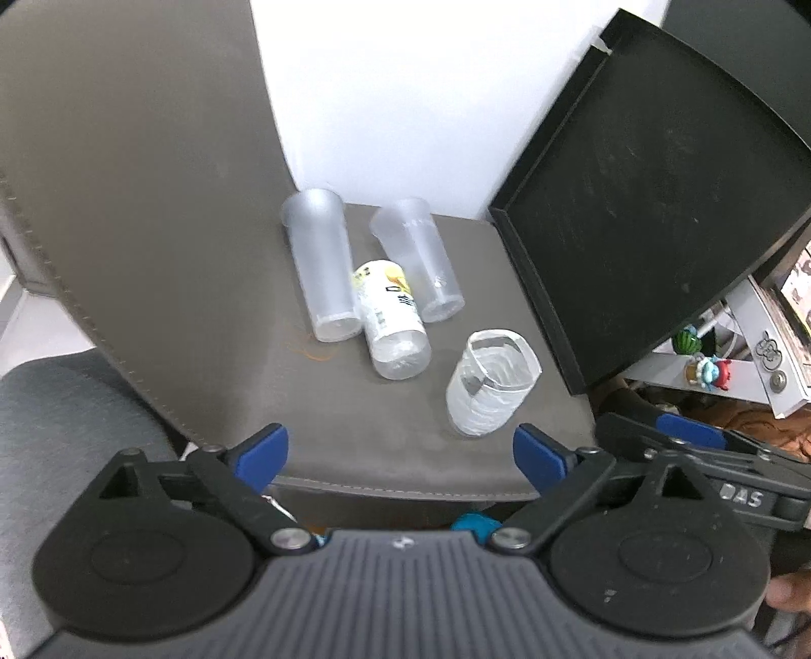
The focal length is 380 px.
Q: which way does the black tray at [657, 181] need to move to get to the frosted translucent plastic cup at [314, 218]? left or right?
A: Left.
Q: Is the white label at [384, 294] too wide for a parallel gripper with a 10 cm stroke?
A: No.
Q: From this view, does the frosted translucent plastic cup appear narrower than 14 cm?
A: Yes.
